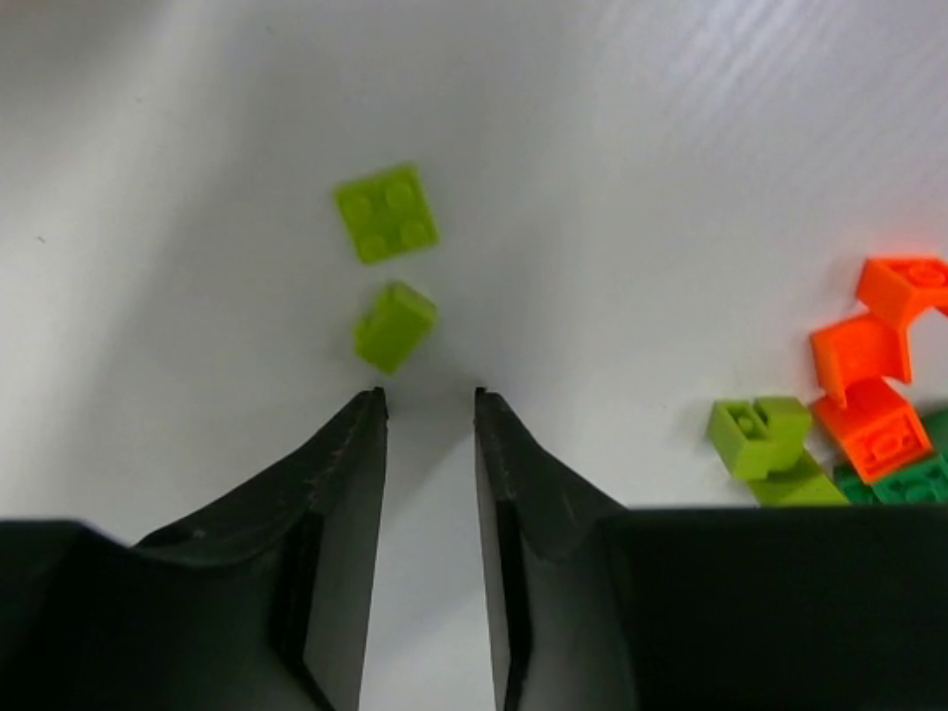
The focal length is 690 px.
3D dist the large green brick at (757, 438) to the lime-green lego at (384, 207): 94 millimeters.
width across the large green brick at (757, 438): 21 millimeters.
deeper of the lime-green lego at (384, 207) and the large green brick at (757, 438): The large green brick.
